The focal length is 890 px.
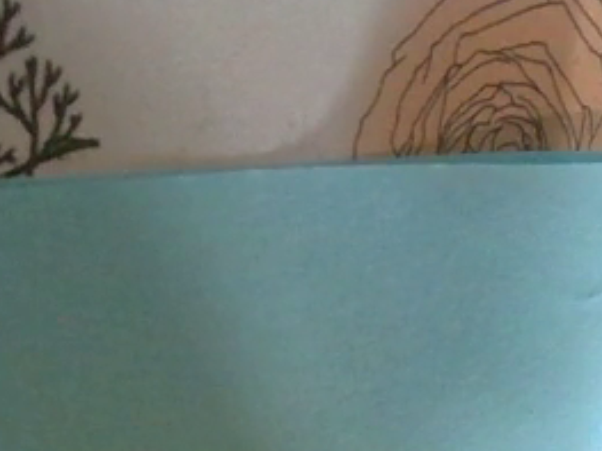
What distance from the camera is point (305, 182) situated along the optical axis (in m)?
0.076

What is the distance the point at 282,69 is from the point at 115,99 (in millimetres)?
15

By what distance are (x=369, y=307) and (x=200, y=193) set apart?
22mm

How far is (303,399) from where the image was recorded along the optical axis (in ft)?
0.270

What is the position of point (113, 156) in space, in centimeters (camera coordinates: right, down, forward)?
(-1.4, -0.5, 6.7)

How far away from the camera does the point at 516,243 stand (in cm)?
9.2

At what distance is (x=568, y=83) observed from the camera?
94mm

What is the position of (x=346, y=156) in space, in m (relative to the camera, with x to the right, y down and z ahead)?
(0.004, -0.006, 0.080)

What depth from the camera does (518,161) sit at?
9.0 cm

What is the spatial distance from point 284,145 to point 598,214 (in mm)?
41

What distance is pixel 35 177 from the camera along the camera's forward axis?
0.210ft

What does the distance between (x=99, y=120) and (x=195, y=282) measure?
16 mm

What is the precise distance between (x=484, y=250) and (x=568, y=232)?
0.040 ft

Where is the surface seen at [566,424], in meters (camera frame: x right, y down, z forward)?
(0.032, 0.024, 0.106)

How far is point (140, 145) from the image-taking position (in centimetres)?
6.8

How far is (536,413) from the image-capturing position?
0.102 meters

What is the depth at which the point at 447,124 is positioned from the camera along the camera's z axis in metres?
0.085

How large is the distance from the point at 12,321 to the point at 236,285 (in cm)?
1.9
